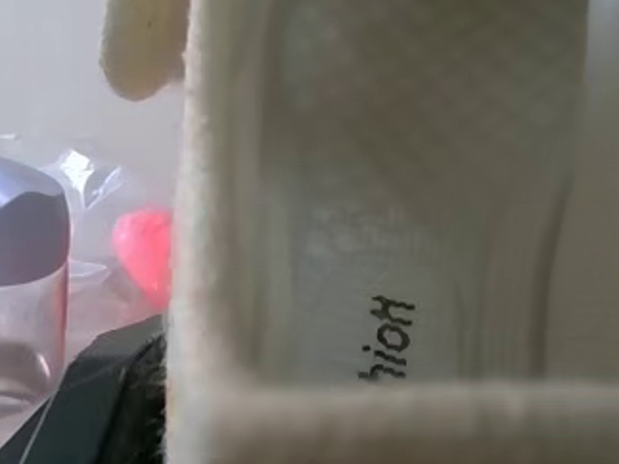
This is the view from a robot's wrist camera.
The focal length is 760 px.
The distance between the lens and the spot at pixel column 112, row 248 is 38.9 cm.
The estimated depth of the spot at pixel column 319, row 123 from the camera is 10.0 cm.
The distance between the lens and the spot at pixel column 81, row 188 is 39.1 cm.
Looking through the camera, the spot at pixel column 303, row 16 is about 10.1 cm away.
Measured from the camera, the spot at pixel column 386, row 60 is 10.3 cm away.
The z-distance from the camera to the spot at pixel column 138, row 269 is 39.0 cm.
